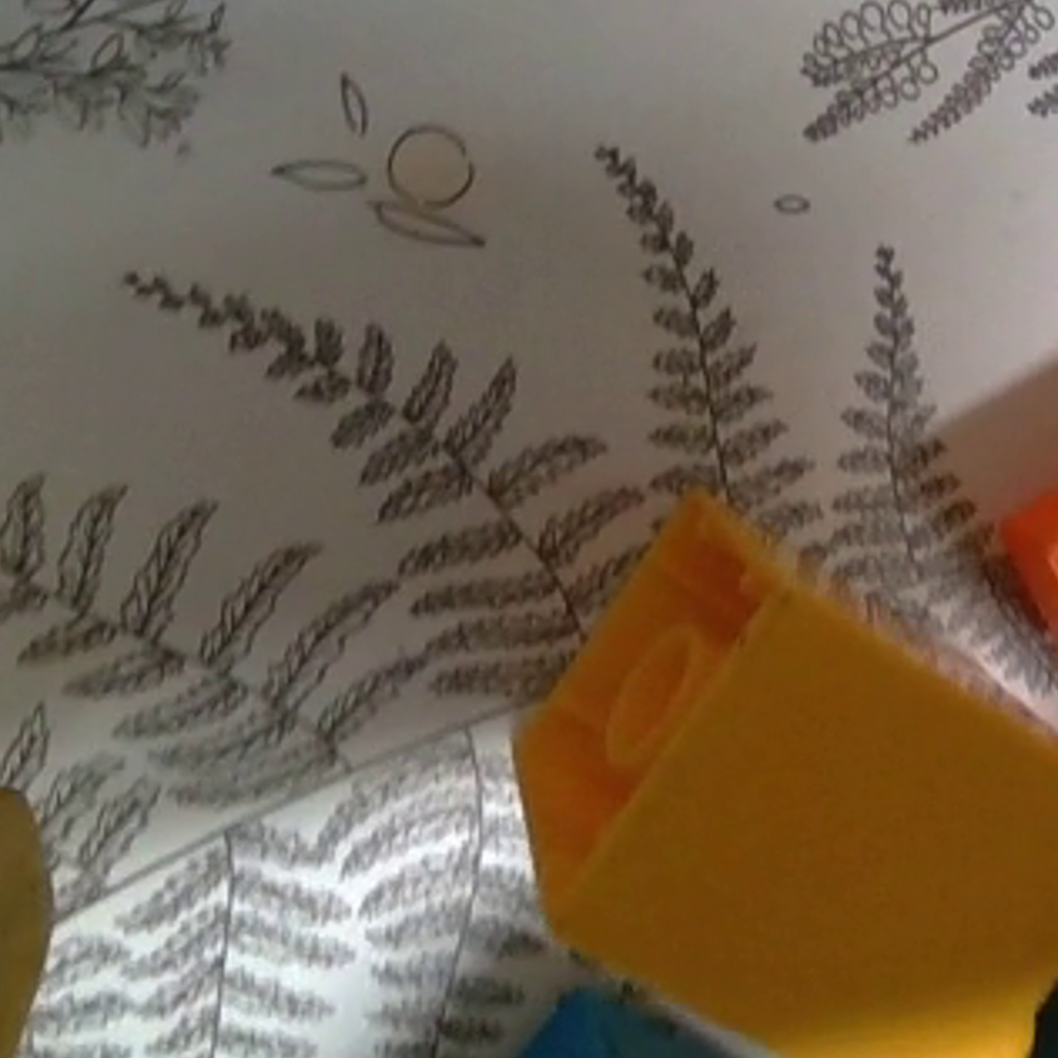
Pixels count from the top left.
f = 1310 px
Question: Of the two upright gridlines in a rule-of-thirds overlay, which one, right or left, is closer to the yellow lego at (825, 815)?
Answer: right

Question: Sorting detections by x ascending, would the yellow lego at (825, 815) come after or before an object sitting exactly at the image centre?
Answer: after

